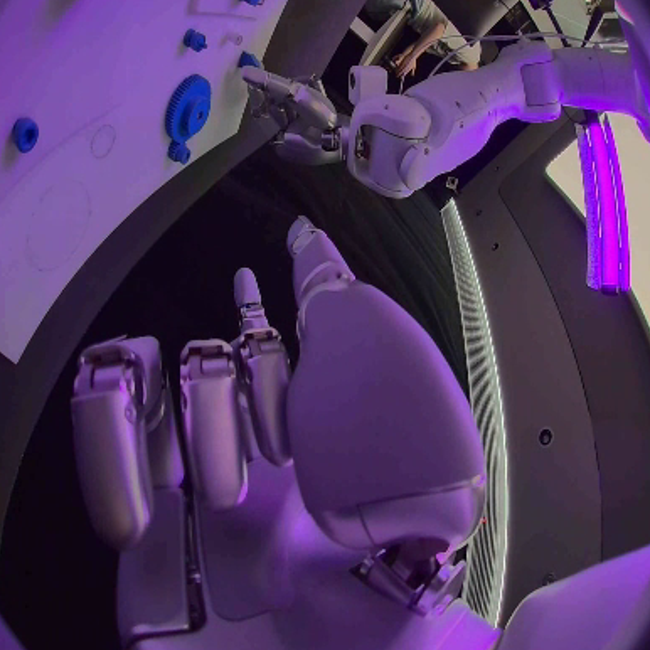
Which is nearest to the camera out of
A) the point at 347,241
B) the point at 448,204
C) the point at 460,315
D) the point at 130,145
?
the point at 130,145

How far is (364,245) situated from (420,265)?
636mm

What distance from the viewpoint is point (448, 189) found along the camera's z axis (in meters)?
2.588

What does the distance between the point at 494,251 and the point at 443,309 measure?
34.03 inches

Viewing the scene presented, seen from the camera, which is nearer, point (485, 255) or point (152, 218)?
point (152, 218)

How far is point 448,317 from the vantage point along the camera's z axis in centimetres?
158.6

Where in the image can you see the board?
(46, 201)

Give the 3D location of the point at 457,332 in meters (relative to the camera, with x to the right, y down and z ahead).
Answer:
(1.033, 0.051, 1.617)

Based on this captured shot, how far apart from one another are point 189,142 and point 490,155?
3.423 m

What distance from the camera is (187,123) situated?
163mm

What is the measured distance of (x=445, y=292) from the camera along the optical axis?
1.705 meters

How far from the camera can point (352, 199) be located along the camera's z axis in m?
1.188

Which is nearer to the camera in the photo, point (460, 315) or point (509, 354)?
point (509, 354)

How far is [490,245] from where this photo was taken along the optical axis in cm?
183.5

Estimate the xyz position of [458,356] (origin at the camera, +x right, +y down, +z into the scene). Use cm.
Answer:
(97.7, 18.4, 150.0)

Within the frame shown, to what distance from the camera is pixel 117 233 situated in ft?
0.595

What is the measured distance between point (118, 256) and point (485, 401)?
1.776 m

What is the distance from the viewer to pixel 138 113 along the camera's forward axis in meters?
0.115
